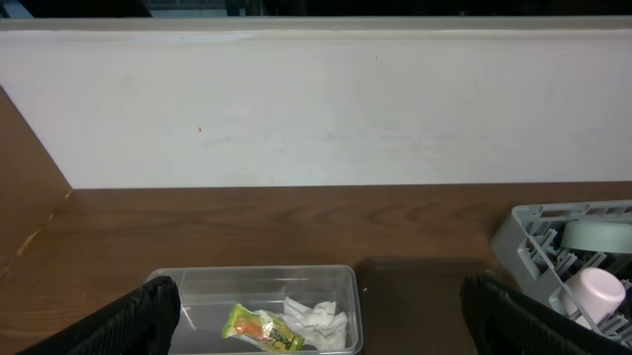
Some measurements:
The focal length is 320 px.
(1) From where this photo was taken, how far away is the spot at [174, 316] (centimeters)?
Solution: 9.4 centimeters
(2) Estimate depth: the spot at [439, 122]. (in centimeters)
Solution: 68.3 centimeters
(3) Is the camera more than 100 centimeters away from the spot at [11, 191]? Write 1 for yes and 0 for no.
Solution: 0
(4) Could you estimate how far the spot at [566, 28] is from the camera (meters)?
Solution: 0.561 meters
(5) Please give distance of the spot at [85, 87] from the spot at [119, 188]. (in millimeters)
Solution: 272 millimeters
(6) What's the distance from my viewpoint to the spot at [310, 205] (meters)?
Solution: 0.748 meters
